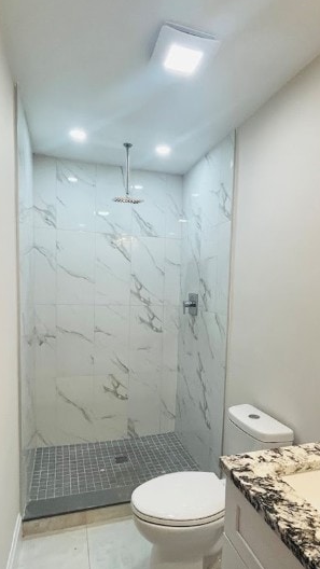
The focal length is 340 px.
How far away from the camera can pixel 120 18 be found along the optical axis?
1.36 m

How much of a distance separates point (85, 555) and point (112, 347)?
1.54 meters

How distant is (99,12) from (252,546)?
180 centimetres

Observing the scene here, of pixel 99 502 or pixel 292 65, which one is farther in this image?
pixel 99 502

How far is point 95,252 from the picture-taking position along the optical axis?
114 inches

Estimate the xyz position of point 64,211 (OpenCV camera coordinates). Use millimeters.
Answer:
(-759, -564, 2832)

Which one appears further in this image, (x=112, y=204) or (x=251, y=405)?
(x=112, y=204)

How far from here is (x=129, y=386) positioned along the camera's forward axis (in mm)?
2969

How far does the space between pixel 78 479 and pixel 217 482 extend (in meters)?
1.19

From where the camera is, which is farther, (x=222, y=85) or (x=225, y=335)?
(x=225, y=335)

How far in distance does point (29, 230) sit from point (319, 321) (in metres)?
1.87

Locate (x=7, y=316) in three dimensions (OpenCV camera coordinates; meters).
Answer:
(-0.67, 0.15, 1.53)

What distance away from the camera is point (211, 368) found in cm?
234

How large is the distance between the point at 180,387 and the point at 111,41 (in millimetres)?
2470

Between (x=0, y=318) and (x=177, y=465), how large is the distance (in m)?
1.84

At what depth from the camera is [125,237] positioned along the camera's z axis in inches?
117

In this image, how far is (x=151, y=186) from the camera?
302 centimetres

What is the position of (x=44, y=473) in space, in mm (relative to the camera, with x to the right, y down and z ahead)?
(-818, 1357, 2332)

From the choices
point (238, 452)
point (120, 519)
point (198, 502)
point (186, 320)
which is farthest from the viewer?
point (186, 320)

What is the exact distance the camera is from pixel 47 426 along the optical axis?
2748 mm

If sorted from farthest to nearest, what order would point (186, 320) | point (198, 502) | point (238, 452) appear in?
1. point (186, 320)
2. point (238, 452)
3. point (198, 502)

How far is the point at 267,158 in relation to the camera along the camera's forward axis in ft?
5.94

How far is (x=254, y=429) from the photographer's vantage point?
4.84 ft
